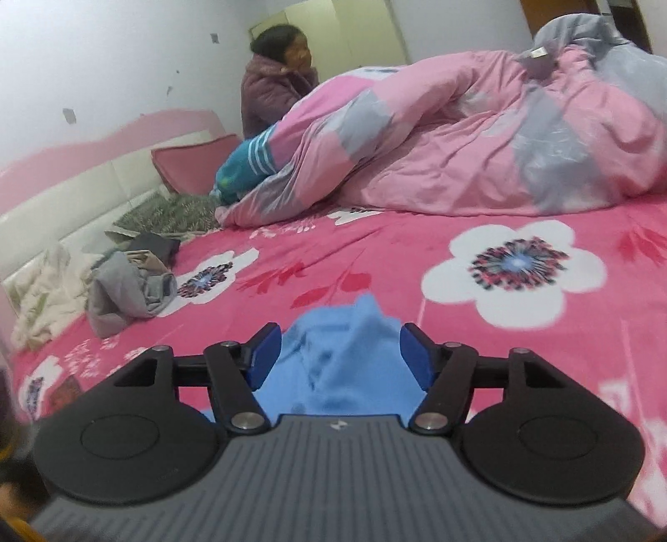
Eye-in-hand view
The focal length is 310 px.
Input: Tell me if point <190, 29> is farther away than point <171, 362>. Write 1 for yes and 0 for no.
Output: 1
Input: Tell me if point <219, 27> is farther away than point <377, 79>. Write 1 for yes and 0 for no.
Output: 1
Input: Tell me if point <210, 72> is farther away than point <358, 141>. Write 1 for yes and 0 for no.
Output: 1
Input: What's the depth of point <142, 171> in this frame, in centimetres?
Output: 112.2 cm
